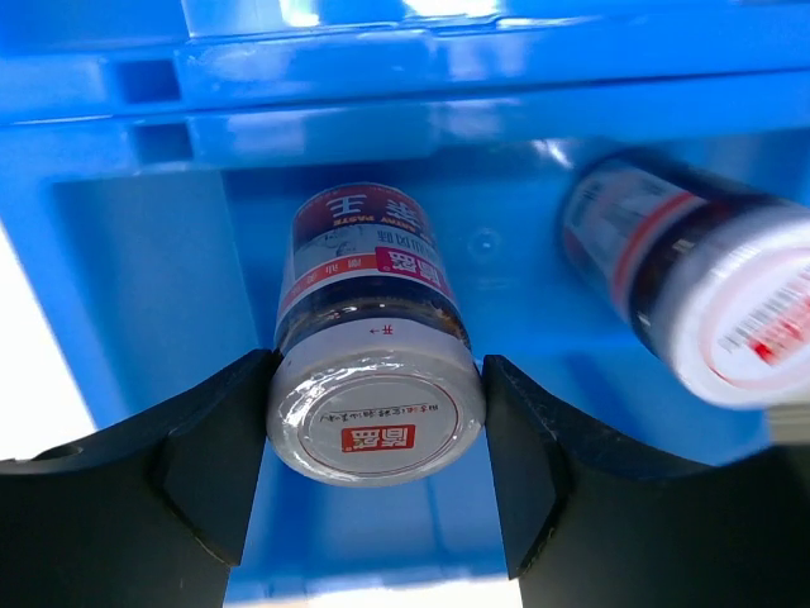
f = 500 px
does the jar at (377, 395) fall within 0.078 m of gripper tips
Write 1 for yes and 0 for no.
1

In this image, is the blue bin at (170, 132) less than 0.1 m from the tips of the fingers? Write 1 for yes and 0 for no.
1

